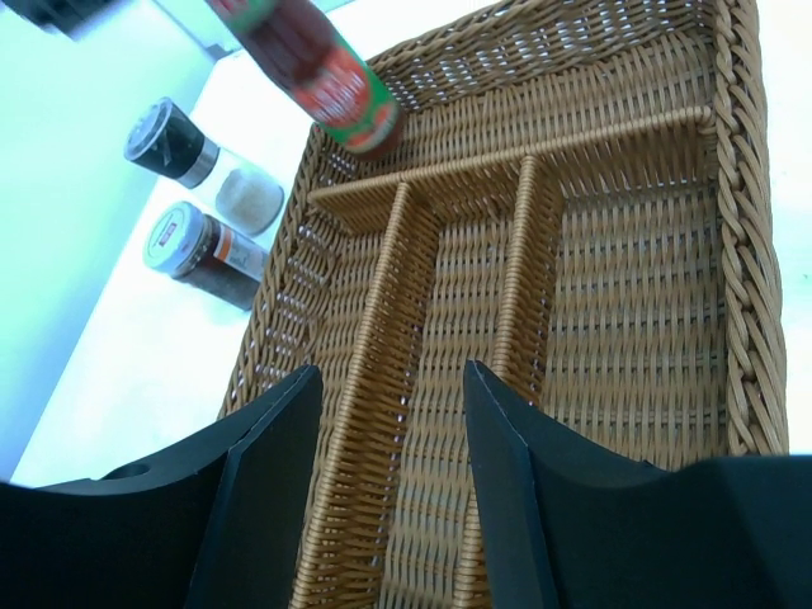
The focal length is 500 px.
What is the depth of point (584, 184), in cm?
28.1
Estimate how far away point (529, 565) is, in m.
0.07
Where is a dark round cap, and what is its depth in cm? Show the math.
Location: (165, 142)
Endpoints: (139, 119), (188, 168)
Span in pixels = √((188 - 139)² + (168 - 119)²) = 69 px
Real span ≈ 6.0 cm
Depth = focal length × real span / span in pixels = 500 × 6.0 / 69 = 43.5 cm
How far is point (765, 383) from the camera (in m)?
0.17
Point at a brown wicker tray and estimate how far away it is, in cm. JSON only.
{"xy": [562, 229], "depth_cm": 29.3}
